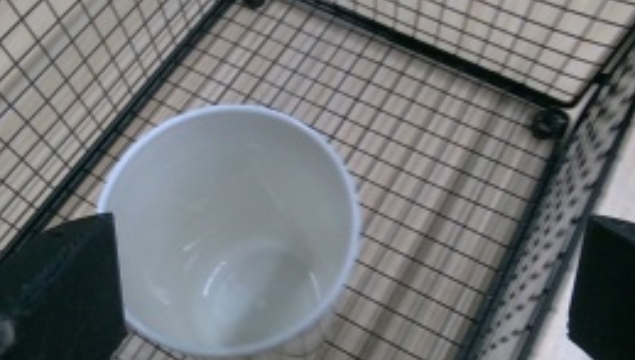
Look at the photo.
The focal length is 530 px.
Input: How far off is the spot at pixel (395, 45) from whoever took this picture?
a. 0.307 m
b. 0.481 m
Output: a
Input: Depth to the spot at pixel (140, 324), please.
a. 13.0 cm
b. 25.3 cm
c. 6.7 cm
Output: a
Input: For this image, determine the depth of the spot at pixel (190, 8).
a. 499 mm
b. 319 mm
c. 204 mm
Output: b
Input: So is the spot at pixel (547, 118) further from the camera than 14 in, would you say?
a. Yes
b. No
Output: b
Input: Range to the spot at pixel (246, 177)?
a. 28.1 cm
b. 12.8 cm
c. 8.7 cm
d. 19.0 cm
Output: d
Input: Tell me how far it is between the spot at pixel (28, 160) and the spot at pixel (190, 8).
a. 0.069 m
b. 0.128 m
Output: b
